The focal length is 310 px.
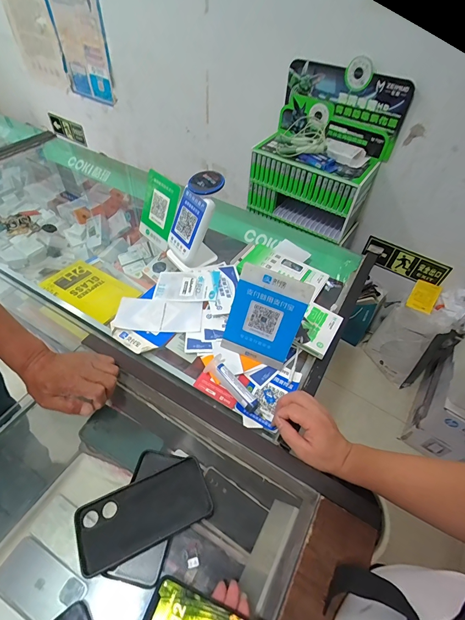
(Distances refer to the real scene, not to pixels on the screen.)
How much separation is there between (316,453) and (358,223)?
1128 mm

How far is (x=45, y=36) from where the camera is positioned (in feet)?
5.421

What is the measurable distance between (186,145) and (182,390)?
147.2 cm

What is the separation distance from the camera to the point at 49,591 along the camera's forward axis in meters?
0.553

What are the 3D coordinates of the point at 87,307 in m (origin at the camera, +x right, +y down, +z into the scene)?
(-0.396, -0.007, 0.851)

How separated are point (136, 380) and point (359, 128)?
3.850 feet

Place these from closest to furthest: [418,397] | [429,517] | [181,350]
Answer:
[429,517] → [181,350] → [418,397]

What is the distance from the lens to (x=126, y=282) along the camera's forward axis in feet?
2.989

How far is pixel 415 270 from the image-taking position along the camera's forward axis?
142.7 centimetres

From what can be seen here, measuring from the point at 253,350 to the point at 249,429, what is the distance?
0.450 ft

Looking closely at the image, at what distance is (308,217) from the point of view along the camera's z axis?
1320mm

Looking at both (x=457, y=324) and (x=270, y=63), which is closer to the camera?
(x=270, y=63)

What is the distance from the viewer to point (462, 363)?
3.920 ft

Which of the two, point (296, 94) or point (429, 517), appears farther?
point (296, 94)

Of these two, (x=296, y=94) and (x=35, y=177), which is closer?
(x=296, y=94)

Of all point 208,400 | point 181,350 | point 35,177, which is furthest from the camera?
point 35,177

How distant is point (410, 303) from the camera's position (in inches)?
53.93

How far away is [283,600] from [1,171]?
1.661 m

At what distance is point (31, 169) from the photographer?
1.306m

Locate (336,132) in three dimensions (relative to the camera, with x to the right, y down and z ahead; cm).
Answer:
(39.4, -67.0, 118.2)

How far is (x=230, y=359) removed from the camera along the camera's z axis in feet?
1.868

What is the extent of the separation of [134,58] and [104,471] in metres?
1.735

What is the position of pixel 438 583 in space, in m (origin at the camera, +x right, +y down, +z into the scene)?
(0.213, 0.283, 0.323)
